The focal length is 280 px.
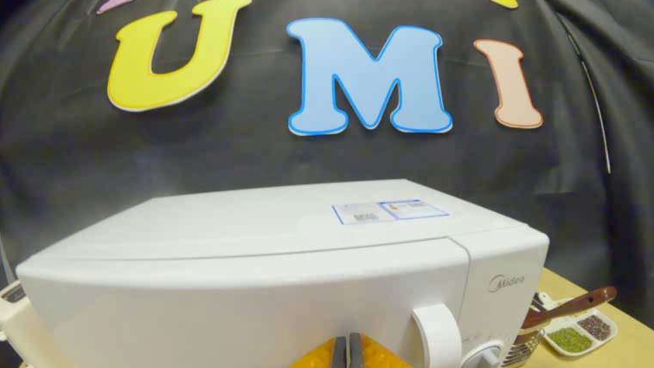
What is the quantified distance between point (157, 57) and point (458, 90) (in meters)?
0.708

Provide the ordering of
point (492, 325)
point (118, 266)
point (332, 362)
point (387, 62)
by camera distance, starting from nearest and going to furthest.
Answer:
point (332, 362) → point (118, 266) → point (492, 325) → point (387, 62)

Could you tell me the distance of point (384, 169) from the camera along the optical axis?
573 mm

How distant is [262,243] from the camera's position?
166 mm

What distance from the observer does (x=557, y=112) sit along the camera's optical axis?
62.3cm

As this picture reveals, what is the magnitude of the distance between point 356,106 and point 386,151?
12.3 cm

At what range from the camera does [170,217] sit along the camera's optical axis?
0.803ft

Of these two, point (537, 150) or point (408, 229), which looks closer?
point (408, 229)

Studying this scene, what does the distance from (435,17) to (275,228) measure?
751mm

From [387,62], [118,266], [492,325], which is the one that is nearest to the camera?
[118,266]

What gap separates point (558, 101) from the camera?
2.056ft

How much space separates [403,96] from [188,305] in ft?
1.949

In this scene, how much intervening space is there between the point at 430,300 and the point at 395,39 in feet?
2.122

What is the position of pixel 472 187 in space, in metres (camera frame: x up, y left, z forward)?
(-0.001, -0.341, 0.587)

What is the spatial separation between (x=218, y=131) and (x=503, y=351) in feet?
1.911

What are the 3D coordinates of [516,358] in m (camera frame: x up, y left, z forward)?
(-0.269, -0.265, 0.243)

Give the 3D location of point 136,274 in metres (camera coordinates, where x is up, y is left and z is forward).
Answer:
(-0.053, 0.109, 0.120)

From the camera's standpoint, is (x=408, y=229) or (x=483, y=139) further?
(x=483, y=139)

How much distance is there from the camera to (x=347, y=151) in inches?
22.19

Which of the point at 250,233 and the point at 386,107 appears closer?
the point at 250,233

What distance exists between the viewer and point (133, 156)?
1.561 ft

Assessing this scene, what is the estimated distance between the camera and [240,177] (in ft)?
1.741

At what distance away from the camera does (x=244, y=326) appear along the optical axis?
4.91 inches
